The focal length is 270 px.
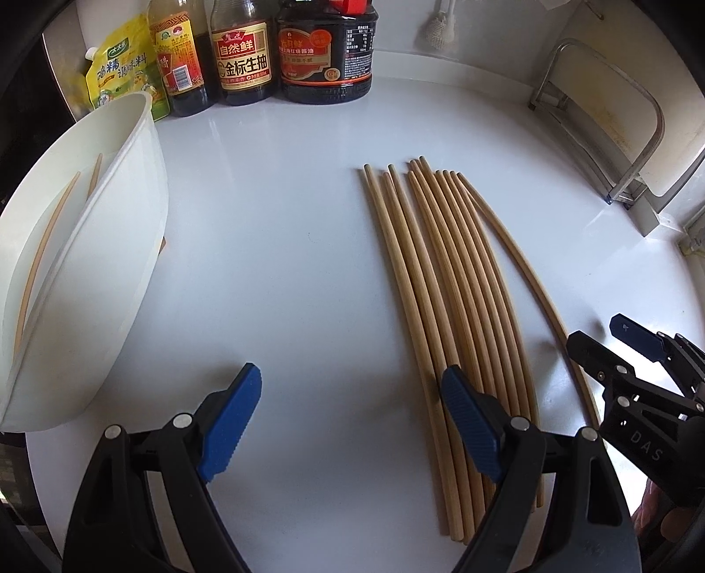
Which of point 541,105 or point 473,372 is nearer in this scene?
point 473,372

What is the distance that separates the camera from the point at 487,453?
6.6 cm

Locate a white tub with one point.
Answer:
(110, 247)

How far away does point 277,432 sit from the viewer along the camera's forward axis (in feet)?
0.362

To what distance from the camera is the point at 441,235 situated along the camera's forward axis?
15.7 centimetres

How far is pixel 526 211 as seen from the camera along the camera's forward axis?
0.177 metres

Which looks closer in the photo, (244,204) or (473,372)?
(473,372)

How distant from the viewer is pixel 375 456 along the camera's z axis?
108 mm

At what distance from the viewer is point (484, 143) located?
8.37 inches

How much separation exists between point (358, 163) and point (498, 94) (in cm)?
31.9

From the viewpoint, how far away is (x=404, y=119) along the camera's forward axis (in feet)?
0.712

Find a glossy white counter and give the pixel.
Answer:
(286, 263)

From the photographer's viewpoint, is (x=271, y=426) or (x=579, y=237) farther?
(x=579, y=237)

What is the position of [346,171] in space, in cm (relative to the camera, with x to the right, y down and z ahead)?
(-0.4, -8.8, 17.9)

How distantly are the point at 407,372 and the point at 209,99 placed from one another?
340 millimetres

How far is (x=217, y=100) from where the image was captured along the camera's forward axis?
0.756ft

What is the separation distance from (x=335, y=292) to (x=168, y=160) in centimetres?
21.1

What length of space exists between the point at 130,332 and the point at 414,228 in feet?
0.613

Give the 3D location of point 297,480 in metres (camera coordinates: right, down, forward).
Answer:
(-0.025, 0.085, 0.101)
